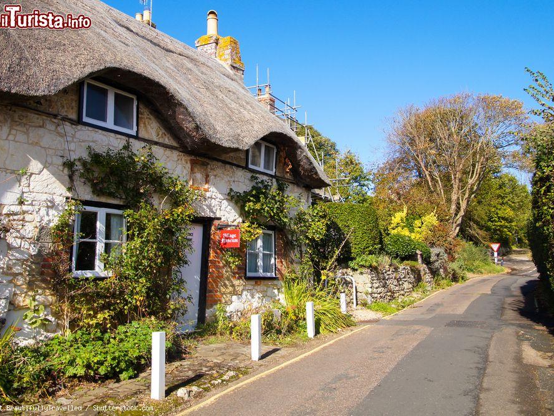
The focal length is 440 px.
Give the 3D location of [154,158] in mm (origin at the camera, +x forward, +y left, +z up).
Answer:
(8323, 2326, 931)

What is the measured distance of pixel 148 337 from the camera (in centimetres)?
676

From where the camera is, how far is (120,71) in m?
7.46

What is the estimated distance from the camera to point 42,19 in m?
7.33

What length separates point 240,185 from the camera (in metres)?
10.6

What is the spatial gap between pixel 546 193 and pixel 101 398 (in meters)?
9.59

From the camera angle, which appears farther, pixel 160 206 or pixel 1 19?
pixel 160 206

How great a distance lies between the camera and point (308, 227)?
1228cm

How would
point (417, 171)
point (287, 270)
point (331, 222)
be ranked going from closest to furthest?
point (287, 270) < point (331, 222) < point (417, 171)

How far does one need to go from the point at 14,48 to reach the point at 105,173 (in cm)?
225

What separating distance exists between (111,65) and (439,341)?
8.15 m

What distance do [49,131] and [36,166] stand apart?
1.98 ft

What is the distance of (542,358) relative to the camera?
25.4 ft

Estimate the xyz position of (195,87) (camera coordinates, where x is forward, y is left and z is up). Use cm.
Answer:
(1015, 188, 279)

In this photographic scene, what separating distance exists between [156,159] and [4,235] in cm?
300

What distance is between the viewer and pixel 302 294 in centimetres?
1103

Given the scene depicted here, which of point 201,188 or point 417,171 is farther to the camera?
point 417,171

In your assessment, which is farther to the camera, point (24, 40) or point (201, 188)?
point (201, 188)

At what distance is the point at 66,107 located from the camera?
7176 mm

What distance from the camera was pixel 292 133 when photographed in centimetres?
1304

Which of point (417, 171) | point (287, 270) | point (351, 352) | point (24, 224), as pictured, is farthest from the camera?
point (417, 171)

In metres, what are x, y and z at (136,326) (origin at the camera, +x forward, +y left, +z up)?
(7.06, 2.27, -1.91)

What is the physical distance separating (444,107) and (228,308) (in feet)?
93.3
